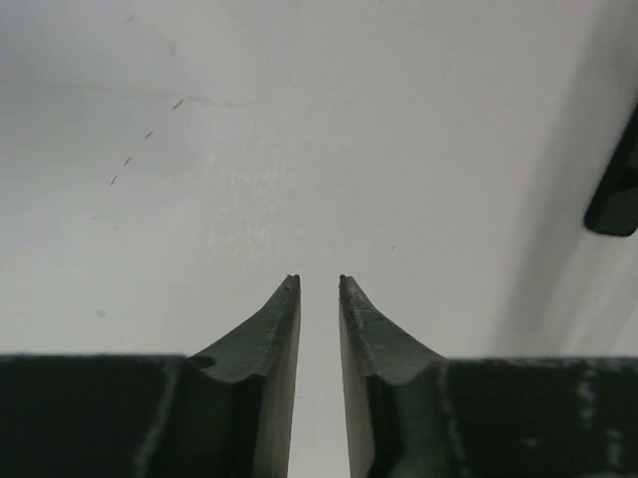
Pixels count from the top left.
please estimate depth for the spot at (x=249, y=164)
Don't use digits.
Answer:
two hundred thirteen millimetres
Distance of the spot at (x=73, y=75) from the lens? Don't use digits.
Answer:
one hundred sixty-five millimetres
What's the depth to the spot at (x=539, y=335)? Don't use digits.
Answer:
four hundred eighteen millimetres
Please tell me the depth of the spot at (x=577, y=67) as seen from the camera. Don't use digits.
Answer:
two hundred eighty-four millimetres
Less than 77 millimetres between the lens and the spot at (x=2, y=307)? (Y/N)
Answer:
N
